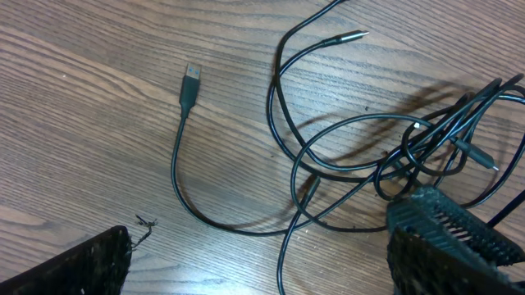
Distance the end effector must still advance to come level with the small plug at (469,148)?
13.2 centimeters
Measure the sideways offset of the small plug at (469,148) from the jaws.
right 17.7 centimeters
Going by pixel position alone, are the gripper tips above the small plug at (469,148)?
no
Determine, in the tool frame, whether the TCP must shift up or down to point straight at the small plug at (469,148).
down
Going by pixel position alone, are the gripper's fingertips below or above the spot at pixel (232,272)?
above
